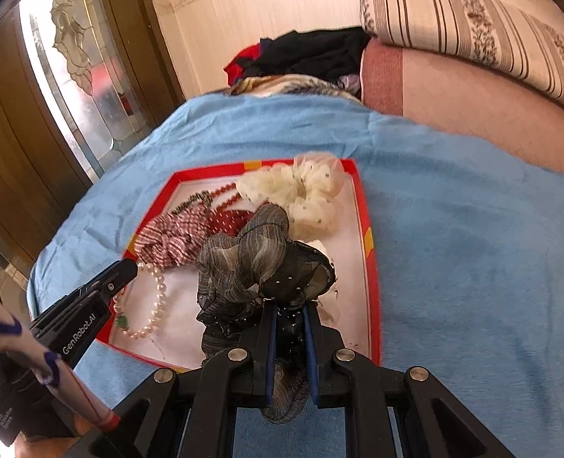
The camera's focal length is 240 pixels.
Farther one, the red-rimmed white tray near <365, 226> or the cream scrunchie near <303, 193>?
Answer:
I'd go with the cream scrunchie.
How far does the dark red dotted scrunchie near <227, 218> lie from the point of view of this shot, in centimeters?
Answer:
23.5cm from the camera.
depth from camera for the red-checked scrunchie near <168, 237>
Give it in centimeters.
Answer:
Estimated at 22.9cm.
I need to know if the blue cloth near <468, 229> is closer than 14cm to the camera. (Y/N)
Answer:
N.
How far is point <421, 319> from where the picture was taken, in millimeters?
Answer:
170mm or so.
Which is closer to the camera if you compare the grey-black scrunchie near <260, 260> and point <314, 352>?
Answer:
Looks like point <314, 352>.
